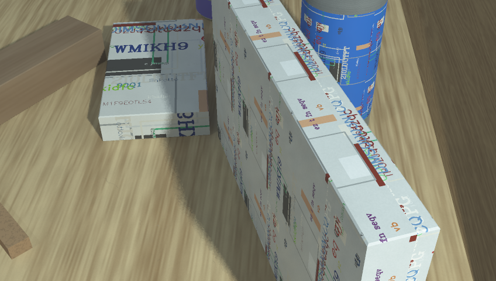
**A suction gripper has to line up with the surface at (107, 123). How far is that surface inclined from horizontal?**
90 deg

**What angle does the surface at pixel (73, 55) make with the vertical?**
0 deg

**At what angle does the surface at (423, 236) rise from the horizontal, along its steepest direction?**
89 deg

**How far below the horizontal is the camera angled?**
40 deg

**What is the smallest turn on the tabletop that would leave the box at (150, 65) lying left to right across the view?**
85 deg

